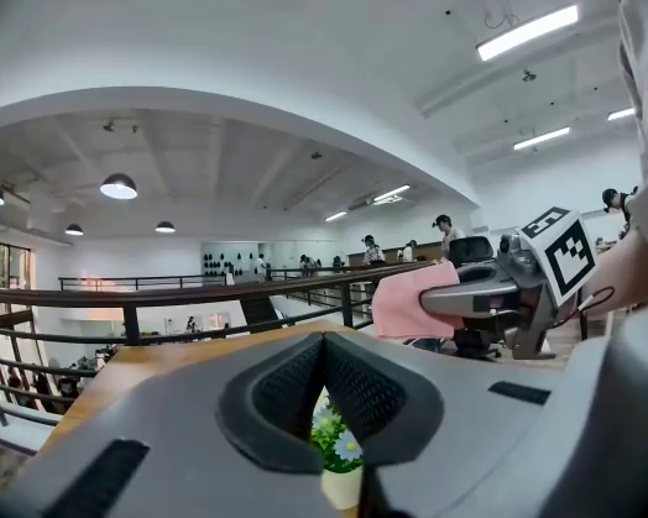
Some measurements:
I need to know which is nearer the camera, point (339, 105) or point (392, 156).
point (339, 105)
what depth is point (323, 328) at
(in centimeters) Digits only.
87.8
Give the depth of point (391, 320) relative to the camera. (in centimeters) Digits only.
22.5
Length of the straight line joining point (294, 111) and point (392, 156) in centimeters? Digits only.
111.1
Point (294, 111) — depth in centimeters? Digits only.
106.9
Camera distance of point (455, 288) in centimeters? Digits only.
17.9
